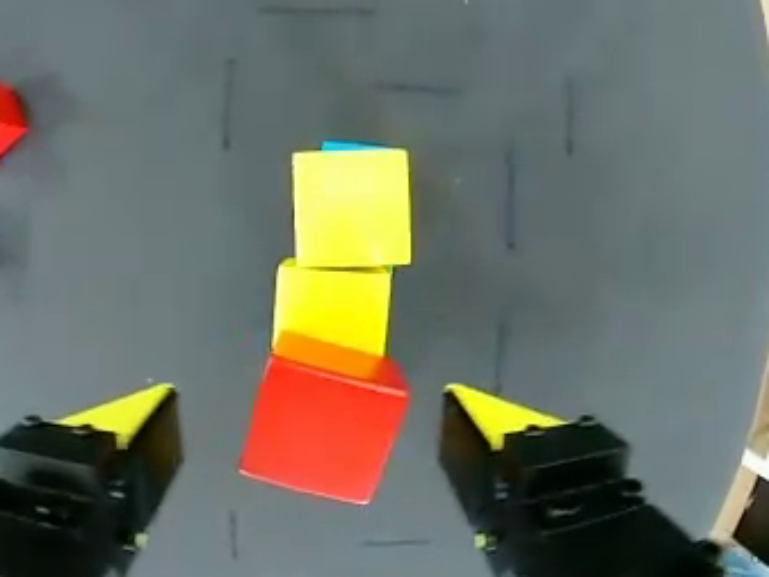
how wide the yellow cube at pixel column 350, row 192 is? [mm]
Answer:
29 millimetres
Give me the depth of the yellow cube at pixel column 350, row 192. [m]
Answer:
0.123 metres
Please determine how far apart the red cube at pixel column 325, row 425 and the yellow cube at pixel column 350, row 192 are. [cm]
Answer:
5.8 centimetres
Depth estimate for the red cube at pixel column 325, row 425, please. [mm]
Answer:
95 millimetres
